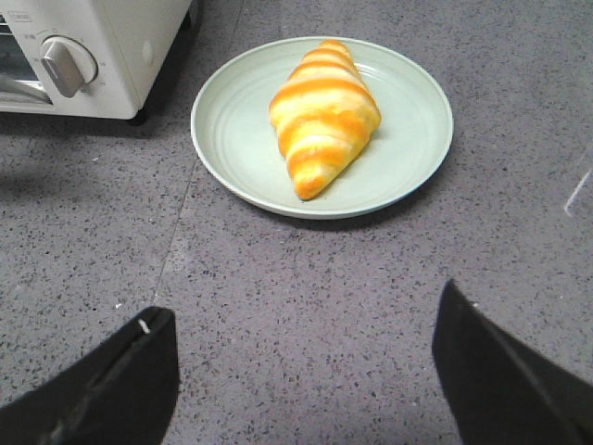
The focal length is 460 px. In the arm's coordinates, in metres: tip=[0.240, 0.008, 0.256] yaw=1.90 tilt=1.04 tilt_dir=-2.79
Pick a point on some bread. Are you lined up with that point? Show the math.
Bread: at (324, 111)
Where the gripper would land if lowered straight down: below the picture
Gap right in the picture ≈ 0.015 m
Gap up in the picture ≈ 0.208 m
Picture right, in the arm's axes = (cos(yaw), sin(yaw)) = (cos(1.90), sin(1.90)) = (-0.323, 0.946)
Picture up, in the arm's axes = (-sin(yaw), cos(yaw)) = (-0.946, -0.323)
Move = gap right × picture right + gap up × picture up = 0.015 × (-0.323, 0.946) + 0.208 × (-0.946, -0.323) = (-0.202, -0.053) m
Goal = tip + move = (0.240, 0.008) + (-0.202, -0.053) = (0.038, -0.045) m
Length of the move = √((-0.202)² + (-0.053)²) = 0.209 m
Lined up (within 0.02 m)? 0.209 ≥ 0.02, so no
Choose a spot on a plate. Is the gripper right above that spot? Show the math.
Plate: at (233, 134)
Where the gripper would land if lowered straight down: below the picture
Gap right in the picture ≈ -0.056 m
Gap up in the picture ≈ 0.231 m
Picture right, in the arm's axes = (cos(yaw), sin(yaw)) = (cos(1.90), sin(1.90)) = (-0.323, 0.946)
Picture up, in the arm's axes = (-sin(yaw), cos(yaw)) = (-0.946, -0.323)
Move = gap right × picture right + gap up × picture up = -0.056 × (-0.323, 0.946) + 0.231 × (-0.946, -0.323) = (-0.200, -0.128) m
Goal = tip + move = (0.240, 0.008) + (-0.200, -0.128) = (0.040, -0.120) m
Length of the move = √((-0.200)² + (-0.128)²) = 0.237 m
Lined up (within 0.02 m)? 0.237 ≥ 0.02, so no
